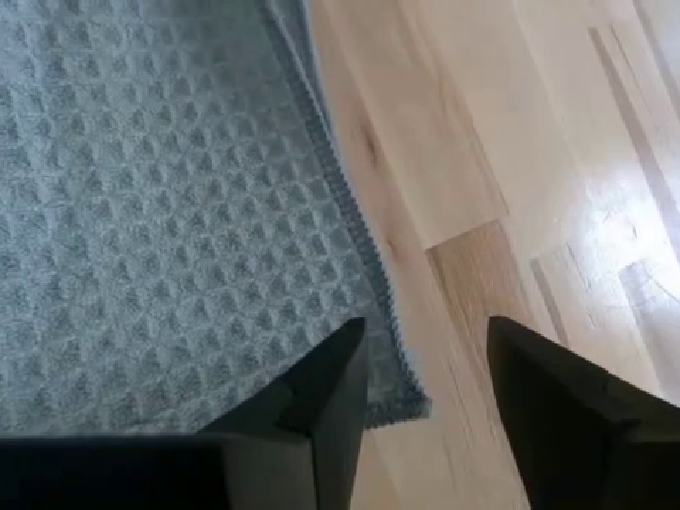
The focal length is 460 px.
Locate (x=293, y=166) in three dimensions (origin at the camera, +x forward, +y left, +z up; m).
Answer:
(0.146, 0.014, 0.028)

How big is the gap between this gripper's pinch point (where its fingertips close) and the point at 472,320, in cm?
6.5

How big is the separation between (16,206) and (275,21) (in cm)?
9.0

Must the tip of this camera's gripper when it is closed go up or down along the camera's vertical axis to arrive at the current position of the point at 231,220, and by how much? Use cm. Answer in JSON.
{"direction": "up", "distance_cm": 2.9}

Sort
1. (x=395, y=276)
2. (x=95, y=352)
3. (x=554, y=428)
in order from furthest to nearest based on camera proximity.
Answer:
(x=395, y=276)
(x=95, y=352)
(x=554, y=428)

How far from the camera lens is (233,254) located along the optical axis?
136 mm

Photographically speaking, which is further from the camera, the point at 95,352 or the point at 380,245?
the point at 380,245

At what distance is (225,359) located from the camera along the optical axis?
0.425ft

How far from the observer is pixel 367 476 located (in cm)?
14.4

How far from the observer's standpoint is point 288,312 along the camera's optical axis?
0.137m

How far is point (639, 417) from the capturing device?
5.7 centimetres

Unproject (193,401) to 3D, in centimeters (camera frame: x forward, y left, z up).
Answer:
(12.5, 3.8, -3.8)

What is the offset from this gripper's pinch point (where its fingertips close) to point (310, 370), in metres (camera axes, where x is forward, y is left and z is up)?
(-0.029, 0.027, 0.000)

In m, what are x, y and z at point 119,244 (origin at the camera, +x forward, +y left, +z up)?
(0.127, 0.057, 0.003)

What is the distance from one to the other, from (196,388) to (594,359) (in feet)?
0.509

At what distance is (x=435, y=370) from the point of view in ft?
0.517

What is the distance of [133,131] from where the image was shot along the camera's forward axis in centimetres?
13.1

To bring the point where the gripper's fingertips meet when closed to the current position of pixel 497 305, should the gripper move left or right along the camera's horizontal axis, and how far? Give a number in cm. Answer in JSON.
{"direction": "right", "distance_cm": 3.8}

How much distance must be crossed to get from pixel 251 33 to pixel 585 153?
0.151 m

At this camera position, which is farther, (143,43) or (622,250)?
(622,250)

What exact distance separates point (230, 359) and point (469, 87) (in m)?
0.137

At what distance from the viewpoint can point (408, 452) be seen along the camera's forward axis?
0.149m

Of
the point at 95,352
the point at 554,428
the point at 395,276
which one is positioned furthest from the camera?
the point at 395,276

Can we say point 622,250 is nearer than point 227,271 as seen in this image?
No

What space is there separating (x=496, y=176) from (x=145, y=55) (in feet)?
0.418

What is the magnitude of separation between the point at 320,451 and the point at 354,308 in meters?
0.083

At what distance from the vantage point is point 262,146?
0.473 ft
